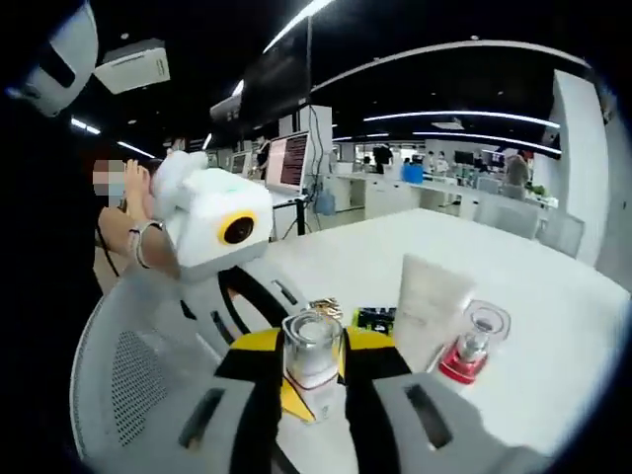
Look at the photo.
The camera sees the surface at column 322, row 113 at a depth of 4080 mm.
The camera sees the surface at column 259, row 324 at a depth of 324 mm.
The camera sees the surface at column 478, row 271 at a depth of 427 mm.
The camera sees the surface at column 308, row 370 at a depth of 96 mm.
The camera sees the surface at column 361, row 212 at a depth of 3779 mm.
The camera sees the surface at column 464, row 118 at a depth of 3420 mm.
The distance between the lens and the surface at column 257, row 120 is 754 mm.
